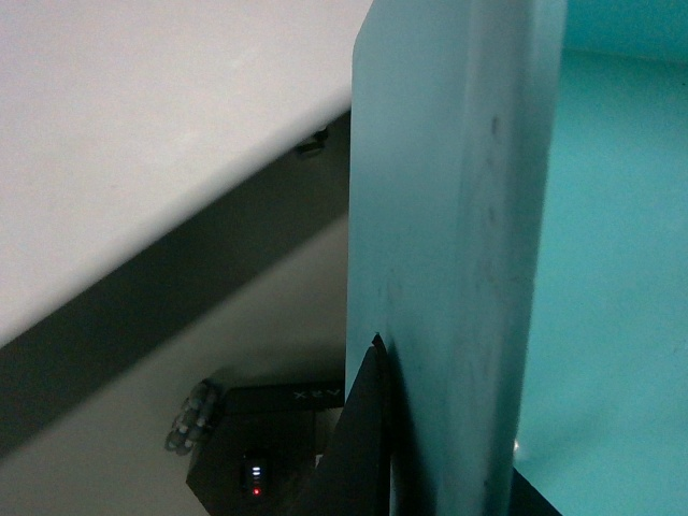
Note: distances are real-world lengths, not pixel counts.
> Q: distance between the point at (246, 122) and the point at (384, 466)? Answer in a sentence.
distance from the point at (246, 122) to the point at (384, 466) is roughly 245mm
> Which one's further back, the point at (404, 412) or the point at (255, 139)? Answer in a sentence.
Of the point at (404, 412) and the point at (255, 139), the camera is farther from the point at (255, 139).
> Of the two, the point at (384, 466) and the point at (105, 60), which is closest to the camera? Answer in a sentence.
Of the point at (384, 466) and the point at (105, 60), the camera is closer to the point at (384, 466).
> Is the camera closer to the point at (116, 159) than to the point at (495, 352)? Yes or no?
no
